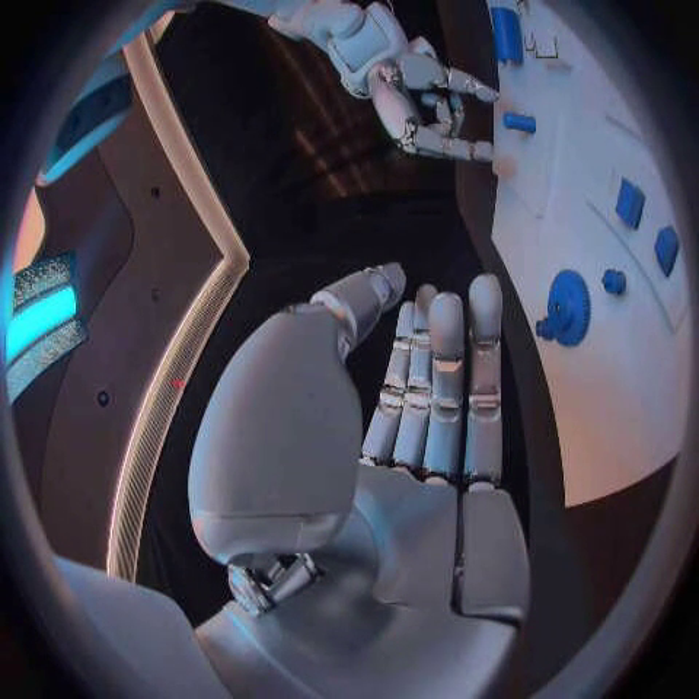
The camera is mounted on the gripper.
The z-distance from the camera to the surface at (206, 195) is 1.2 m.
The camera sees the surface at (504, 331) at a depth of 0.3 m.
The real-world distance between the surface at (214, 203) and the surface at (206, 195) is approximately 0.1 m.
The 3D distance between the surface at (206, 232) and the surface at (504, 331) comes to 1.9 m.
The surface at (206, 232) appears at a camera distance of 1.3 m.
